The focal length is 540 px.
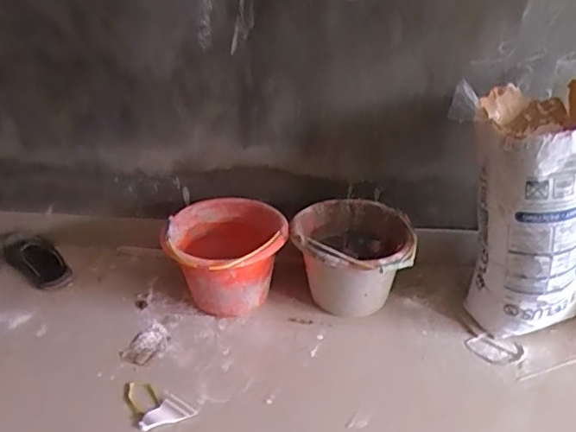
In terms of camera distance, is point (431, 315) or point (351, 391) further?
point (431, 315)

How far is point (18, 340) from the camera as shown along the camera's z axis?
1296 mm

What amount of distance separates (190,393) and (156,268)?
455mm

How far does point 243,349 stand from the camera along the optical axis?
4.004 feet

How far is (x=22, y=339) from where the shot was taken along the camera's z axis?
4.246 feet

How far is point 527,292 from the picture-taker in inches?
45.69

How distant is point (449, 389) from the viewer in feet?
3.638

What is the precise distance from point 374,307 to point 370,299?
0.044m

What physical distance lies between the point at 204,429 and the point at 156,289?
0.502m

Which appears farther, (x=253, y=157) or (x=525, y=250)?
(x=253, y=157)

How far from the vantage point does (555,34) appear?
1.235 meters

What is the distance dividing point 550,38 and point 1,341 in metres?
1.479

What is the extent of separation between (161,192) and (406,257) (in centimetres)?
72.6

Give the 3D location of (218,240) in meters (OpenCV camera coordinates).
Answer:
(-0.185, 0.065, 1.431)

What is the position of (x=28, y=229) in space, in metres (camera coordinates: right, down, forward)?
(-0.836, 0.043, 1.744)

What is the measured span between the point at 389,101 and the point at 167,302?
30.06 inches

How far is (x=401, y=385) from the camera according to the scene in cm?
110.1

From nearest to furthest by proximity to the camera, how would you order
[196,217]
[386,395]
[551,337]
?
[386,395] → [551,337] → [196,217]

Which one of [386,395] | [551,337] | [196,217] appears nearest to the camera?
[386,395]

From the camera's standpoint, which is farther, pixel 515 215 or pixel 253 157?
pixel 253 157

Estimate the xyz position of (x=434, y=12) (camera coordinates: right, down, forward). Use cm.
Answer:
(32.7, -45.2, 120.7)

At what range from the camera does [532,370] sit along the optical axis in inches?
45.82

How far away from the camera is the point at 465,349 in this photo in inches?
47.80
